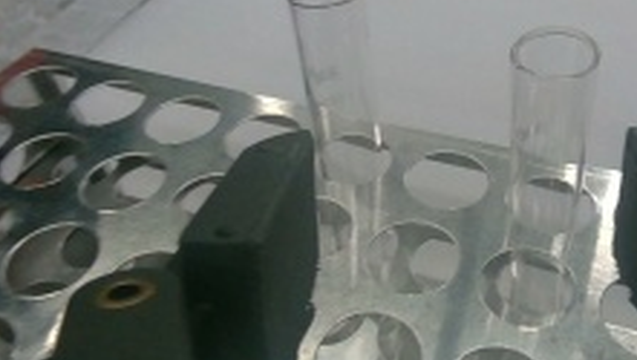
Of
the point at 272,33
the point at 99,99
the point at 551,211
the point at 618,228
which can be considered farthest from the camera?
the point at 272,33

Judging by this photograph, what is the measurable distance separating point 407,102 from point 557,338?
0.182 m

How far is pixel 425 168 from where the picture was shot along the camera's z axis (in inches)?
5.69

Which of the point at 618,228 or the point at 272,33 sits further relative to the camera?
the point at 272,33

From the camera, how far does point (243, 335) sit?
71 millimetres

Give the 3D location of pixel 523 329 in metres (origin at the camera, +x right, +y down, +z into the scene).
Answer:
(0.037, 0.027, 0.108)

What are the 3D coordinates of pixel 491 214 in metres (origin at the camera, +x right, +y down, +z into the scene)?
(0.037, 0.007, 0.128)

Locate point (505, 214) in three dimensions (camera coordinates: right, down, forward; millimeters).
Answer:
(40, 7, 128)

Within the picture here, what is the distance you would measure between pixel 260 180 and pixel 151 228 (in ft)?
0.216

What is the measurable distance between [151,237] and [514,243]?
7.5 cm

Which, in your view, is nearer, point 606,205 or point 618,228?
point 618,228

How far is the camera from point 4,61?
0.288 meters

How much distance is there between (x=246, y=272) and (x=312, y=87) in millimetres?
73

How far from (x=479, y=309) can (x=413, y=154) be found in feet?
0.143

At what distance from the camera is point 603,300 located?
109 millimetres

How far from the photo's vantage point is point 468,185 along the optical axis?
14.0 centimetres

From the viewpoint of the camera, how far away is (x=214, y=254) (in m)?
0.069

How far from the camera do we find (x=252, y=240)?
68mm

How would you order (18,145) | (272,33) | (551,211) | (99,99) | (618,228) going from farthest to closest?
(272,33), (99,99), (18,145), (551,211), (618,228)

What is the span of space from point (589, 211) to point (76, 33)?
0.274m

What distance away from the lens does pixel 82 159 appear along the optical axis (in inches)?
6.26

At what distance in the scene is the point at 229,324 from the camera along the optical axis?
71mm

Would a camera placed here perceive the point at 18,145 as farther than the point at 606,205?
Yes
